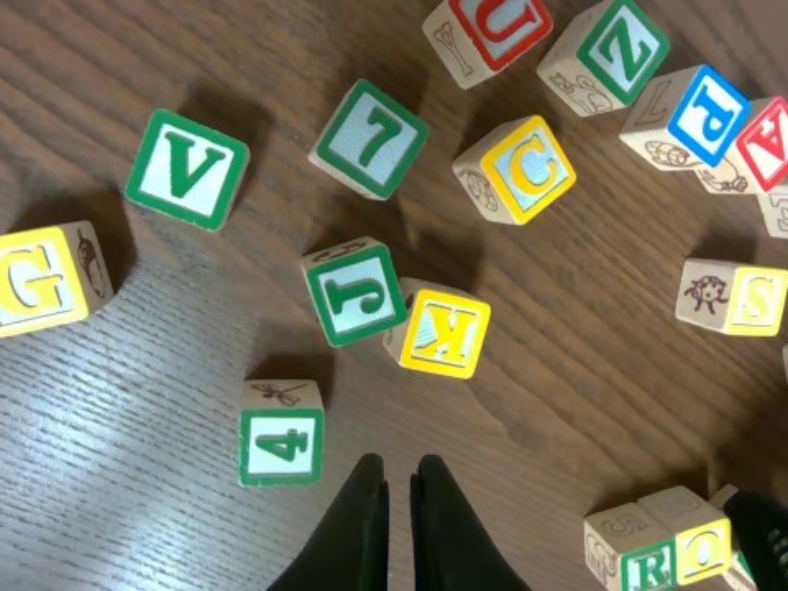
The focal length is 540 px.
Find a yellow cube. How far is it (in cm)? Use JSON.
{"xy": [36, 271], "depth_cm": 16.3}
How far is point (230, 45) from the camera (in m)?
0.19
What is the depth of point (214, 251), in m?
0.20
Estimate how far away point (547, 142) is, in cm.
19.4
